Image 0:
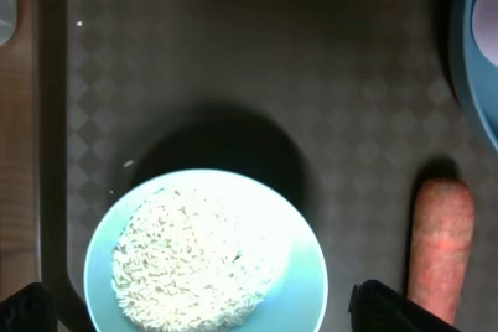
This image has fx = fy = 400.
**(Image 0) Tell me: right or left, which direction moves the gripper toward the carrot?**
right

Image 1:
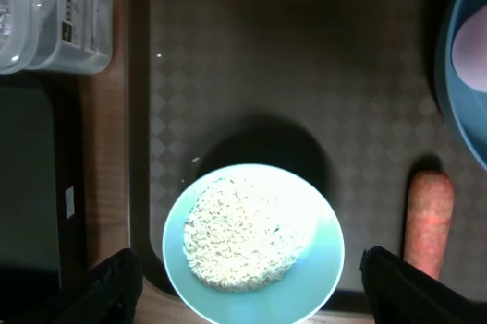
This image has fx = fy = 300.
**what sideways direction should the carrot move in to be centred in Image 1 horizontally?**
left

